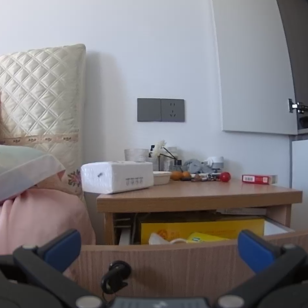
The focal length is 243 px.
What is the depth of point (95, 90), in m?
0.826
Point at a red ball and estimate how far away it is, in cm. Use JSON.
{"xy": [225, 177], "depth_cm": 66.9}
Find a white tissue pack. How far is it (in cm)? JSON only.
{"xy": [116, 177], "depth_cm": 44.9}
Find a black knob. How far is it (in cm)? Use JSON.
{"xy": [116, 273], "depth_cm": 22.1}
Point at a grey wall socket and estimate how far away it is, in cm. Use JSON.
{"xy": [165, 110], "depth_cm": 86.5}
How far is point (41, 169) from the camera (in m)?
0.482
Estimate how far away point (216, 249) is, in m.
0.249
